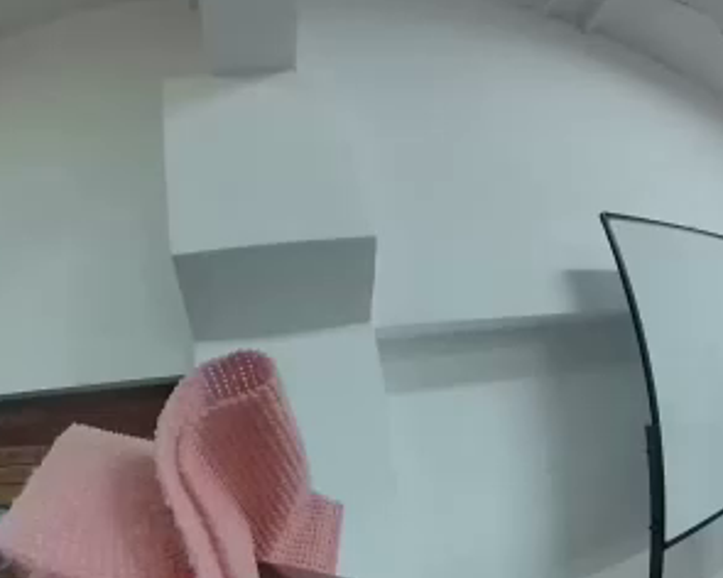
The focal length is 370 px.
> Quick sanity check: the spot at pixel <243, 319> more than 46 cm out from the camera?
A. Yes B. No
A. Yes
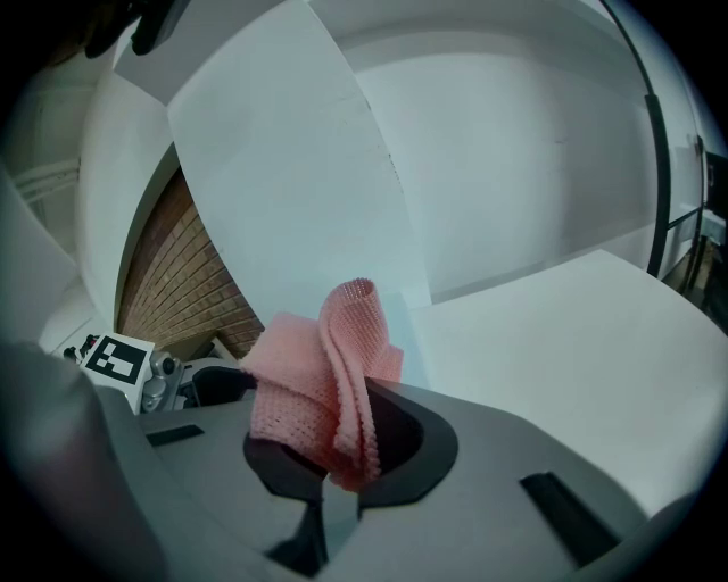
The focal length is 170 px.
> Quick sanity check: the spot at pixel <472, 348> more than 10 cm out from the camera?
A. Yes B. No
A. Yes
